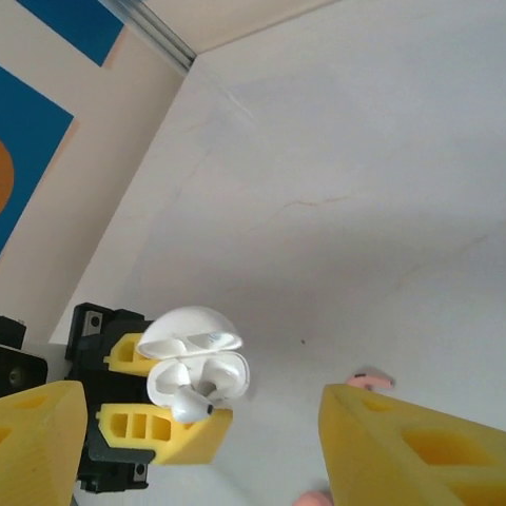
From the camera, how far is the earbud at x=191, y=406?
16 centimeters.

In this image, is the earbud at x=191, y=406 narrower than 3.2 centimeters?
Yep.

